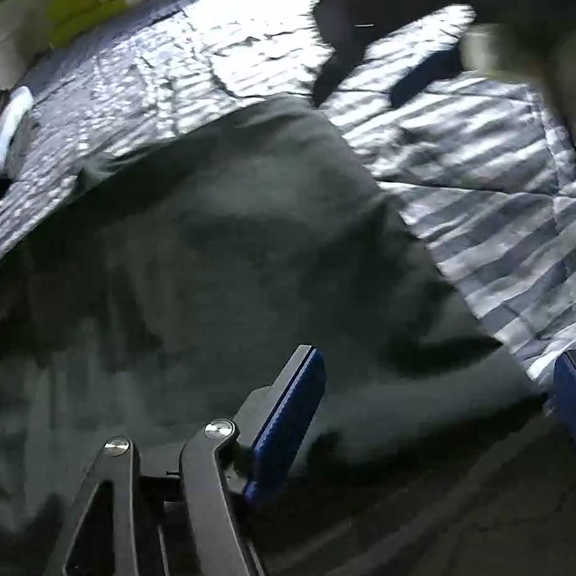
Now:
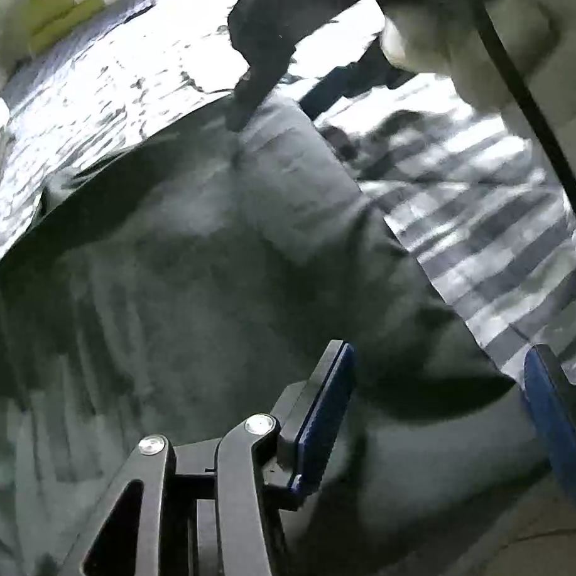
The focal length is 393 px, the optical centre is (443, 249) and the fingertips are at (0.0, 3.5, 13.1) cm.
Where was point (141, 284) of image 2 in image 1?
[175, 256]
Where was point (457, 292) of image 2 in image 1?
[458, 274]
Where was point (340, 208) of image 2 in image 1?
[361, 201]
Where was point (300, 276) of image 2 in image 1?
[324, 252]
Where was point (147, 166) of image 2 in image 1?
[181, 158]
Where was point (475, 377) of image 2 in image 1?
[468, 339]
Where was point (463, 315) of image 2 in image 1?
[463, 292]
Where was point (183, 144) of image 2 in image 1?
[217, 140]
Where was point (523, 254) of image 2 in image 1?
[516, 247]
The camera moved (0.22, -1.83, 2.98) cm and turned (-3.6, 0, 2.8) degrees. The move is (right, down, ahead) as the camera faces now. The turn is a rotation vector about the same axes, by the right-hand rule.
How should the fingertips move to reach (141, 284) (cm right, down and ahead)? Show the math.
Match in image 1: (175, 256)
Lens distortion: too large to triangulate
Depth ≈ 15.6 cm
Right of the camera ≈ -15.5 cm
Down from the camera ≈ 1.8 cm
From the fingertips = (right, down, depth) - fingertips = (-15.5, 1.8, 15.6) - (0.0, 3.5, 13.1) = (-15.5, -1.7, 2.5) cm
Is that point where the fingertips would close? no
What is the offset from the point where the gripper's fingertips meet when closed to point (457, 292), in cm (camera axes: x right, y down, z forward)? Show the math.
Match in image 1: (458, 274)
Lens distortion: small
Corrected for the turn = (458, 274) rotated by (3.6, 0, -2.8) degrees = (459, 249)
Shift in y = 249 - 292 = -43 px
Pixels from centre = 249 - 249 = 0 px
Depth = (focal length · move down - pixels from centre · move ahead) / shift = (393 · (-1.83) - 0 · 2.98) / (-43) = (-719.19 - 0) / (-43) = -719.19 / (-43) = 16.7 cm
Right of the camera = (x - centre x) · depth / focal length = (457 - 443) · 16.7 / 393 = 0.6 cm
Down from the camera = (y - centre y) · depth / focal length = (292 - 249) · 16.7 / 393 = 1.8 cm
From the fingertips = (right, down, depth) - fingertips = (0.6, 1.8, 16.7) - (0.0, 3.5, 13.1) = (0.6, -1.7, 3.6) cm
Is that point where the fingertips would close? no
